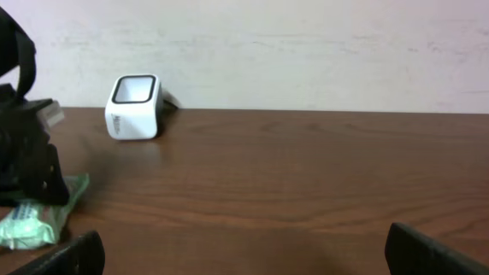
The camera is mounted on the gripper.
[request] If pixel rows were numbered from the bottom of the photo upward, which of the white barcode scanner or the green packet at (28, 230) would sit on a lower-numbered row?
[reply] the green packet
[request] Relative to the gripper in the camera image, which side does the white barcode scanner leave unoccupied, right or left?
[reply] right
[request] To slide the green packet at (28, 230) horizontally in the image until it touches the white barcode scanner, which way does the green packet at (28, 230) move, right or left?
[reply] right
[request] Which of the white barcode scanner or the green packet at (28, 230) could a straight wire from the camera reach only using the longer length?
[reply] the white barcode scanner
[request] If a horizontal line swept up the image from its bottom edge, which would it touch first, the white barcode scanner or the green packet at (28, 230)?
[reply] the green packet
[request] If a function returns true when its first argument is farther from the camera, does `check(the white barcode scanner, the green packet at (28, 230))` return true?
[reply] yes
